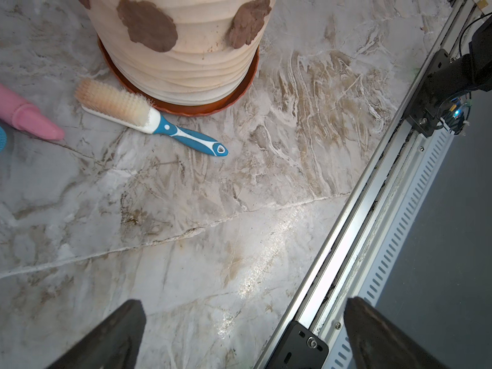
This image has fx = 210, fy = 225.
horizontal and vertical fingertip correction for the pink tube: left: 241 millimetres, up: 53 millimetres
the scrub brush seen at (124, 108) ahead of fingertips along the gripper's axis: 206 millimetres
the pink tube approach depth from fingertips: 176 millimetres
the scrub brush seen at (124, 108) L/R of the jaws: left
